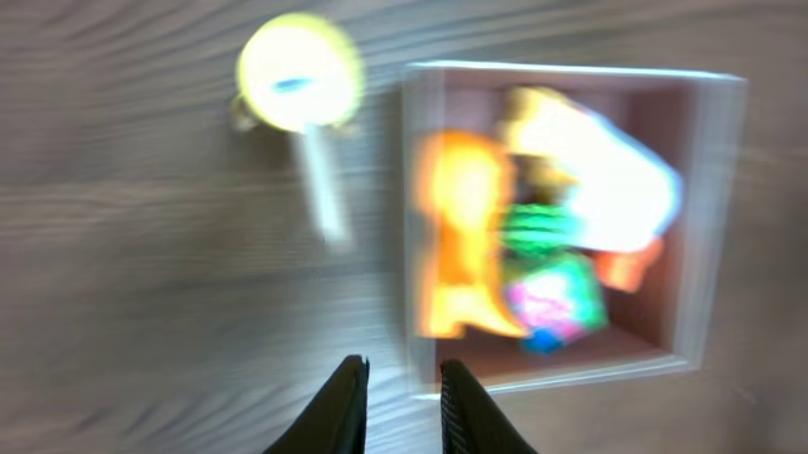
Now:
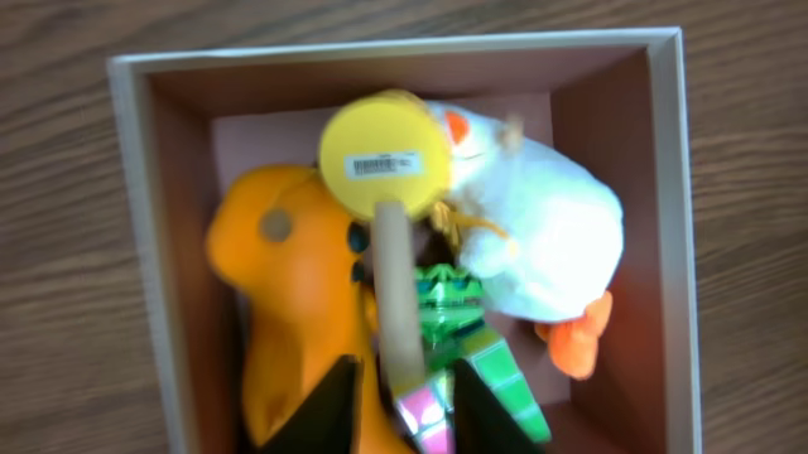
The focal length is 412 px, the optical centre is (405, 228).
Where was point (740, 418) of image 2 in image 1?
[705, 344]
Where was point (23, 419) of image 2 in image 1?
[250, 274]
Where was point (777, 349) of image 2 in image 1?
[738, 301]
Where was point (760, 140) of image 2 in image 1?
[760, 153]
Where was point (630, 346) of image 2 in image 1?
[663, 273]
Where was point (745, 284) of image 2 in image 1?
[728, 253]
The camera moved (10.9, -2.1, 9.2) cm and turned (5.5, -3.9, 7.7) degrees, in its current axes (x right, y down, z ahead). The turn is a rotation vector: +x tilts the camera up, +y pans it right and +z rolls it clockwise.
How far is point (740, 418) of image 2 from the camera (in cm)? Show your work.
In image 1: (705, 344)
Lens distortion: small
Without the rotation = (705, 344) rotated by (-5.5, 3.9, -7.7) degrees = (777, 348)
Disparity in y = 348 - 418 = -70 px
Pixels from centre = 348 - 228 = 120 px
Depth = (focal length * move down - pixels from centre * move ahead) / disparity = (412 * (-2.1) - 120 * 9.2) / (-70) = (-865.2 - 1104) / (-70) = -1969.2 / (-70) = 28.1 cm
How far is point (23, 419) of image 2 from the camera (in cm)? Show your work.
In image 1: (250, 274)
Lens distortion: small
Without the rotation = (250, 274) rotated by (-5.5, 3.9, -7.7) degrees = (289, 332)
Disparity in x = 289 - 23 = 266 px
Pixels from centre = 289 - 405 = -116 px
Depth = (focal length * move right - pixels from centre * move ahead) / disparity = (412 * 10.9 - (-116) * 9.2) / 266 = (4490.8 - (-1067.2)) / 266 = 5558 / 266 = 20.9 cm
